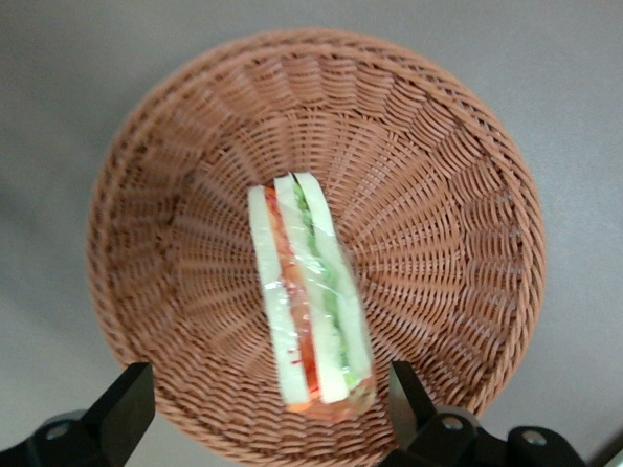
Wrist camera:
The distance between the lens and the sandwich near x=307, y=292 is 0.216 m.
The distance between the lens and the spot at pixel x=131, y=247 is 0.282 m.
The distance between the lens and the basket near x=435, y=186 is 0.278 m.
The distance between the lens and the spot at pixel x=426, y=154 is 0.276 m.
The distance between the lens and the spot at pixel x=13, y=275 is 0.343 m.
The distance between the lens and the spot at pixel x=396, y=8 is 0.267 m.
